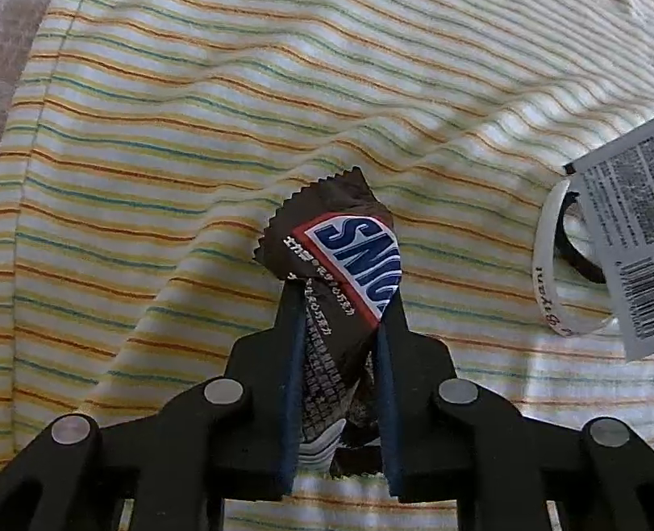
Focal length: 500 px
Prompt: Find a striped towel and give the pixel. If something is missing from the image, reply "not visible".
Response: (416, 48)

